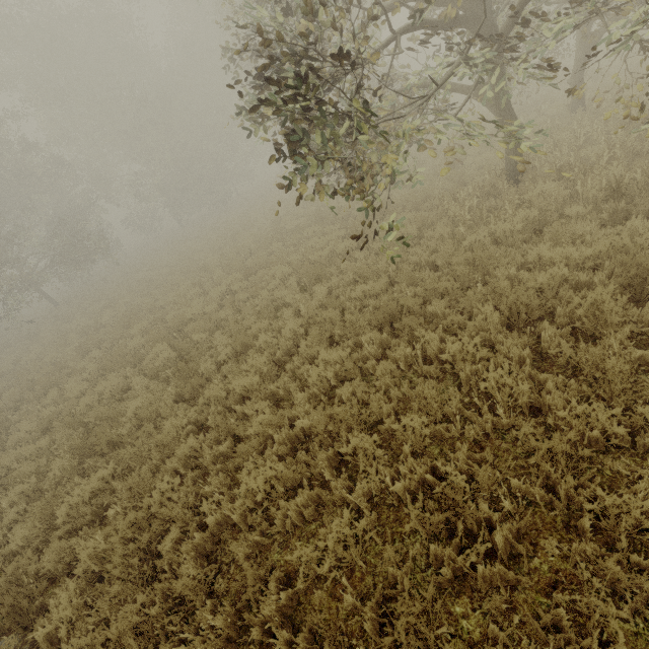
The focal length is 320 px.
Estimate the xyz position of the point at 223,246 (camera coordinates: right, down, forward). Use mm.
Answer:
(-5762, -4430, 18531)

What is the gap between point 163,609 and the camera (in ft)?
12.3

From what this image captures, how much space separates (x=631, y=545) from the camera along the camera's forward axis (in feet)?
9.30

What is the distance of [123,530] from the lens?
15.2ft

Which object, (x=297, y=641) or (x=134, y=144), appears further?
(x=134, y=144)

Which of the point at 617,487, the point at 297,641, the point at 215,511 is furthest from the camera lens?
the point at 215,511

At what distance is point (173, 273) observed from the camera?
16.9 meters

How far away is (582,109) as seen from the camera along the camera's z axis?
35.9ft

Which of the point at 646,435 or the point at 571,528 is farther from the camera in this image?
the point at 646,435

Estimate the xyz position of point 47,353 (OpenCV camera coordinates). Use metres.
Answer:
(-13.32, 1.39, 15.59)

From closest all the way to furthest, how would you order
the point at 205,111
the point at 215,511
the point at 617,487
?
1. the point at 617,487
2. the point at 215,511
3. the point at 205,111

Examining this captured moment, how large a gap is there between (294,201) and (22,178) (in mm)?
19290

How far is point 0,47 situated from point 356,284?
32.7 m

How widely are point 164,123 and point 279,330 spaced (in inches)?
1031

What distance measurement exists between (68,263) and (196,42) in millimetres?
22918

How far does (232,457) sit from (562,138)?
38.8 feet

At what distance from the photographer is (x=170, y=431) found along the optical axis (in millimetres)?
6141

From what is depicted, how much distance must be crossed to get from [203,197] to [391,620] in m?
34.7

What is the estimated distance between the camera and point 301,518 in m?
4.20

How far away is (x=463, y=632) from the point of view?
2.83 metres

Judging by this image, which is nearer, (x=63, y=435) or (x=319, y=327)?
(x=319, y=327)

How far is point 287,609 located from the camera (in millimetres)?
3402
